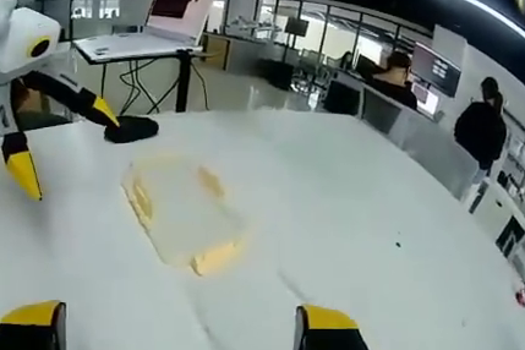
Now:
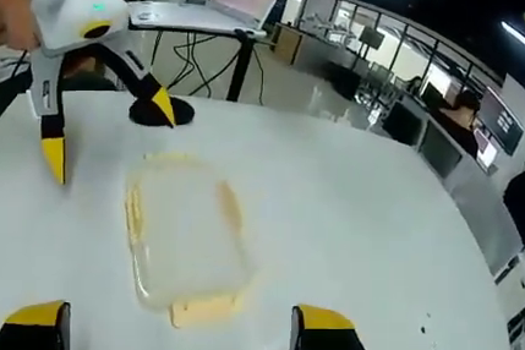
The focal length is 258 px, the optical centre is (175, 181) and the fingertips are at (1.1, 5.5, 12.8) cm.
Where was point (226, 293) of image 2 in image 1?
[228, 242]
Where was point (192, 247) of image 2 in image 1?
[191, 218]
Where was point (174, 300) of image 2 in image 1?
[193, 255]
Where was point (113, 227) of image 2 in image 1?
[126, 219]
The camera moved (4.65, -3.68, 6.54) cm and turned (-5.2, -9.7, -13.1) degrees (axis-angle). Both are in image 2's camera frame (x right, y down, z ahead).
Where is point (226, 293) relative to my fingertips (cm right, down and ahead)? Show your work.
Match in image 1: (228, 242)
Lens distortion: too large to triangulate
Depth ≈ 20.9 cm
Right of the camera ≈ 4.5 cm
Down from the camera ≈ 9.8 cm
Offset = (right, down, depth) - fingertips = (4.5, 9.8, 20.9) - (1.1, 5.5, 12.8) = (3.4, 4.3, 8.1) cm
Between the fingers? no
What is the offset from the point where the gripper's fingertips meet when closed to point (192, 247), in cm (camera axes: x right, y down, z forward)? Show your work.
Match in image 1: (191, 218)
Lens distortion: small
Corrected for the turn = (191, 218) rotated by (5.2, 9.7, 13.1) degrees = (229, 203)
Disparity in y = 203 - 247 = -44 px
Pixels from centre = 203 - 181 = 22 px
Depth = (focal length · move down - pixels from centre · move ahead) / disparity = (258 · (-3.68) - 22 · 6.54) / (-44) = (-949.44 - 143.88) / (-44) = -1093.32 / (-44) = 24.8 cm
Right of the camera ≈ 1.7 cm
Down from the camera ≈ 6.5 cm
Offset = (right, down, depth) - fingertips = (1.7, 6.5, 24.8) - (1.1, 5.5, 12.8) = (0.6, 1.0, 12.0) cm
Between the fingers? no
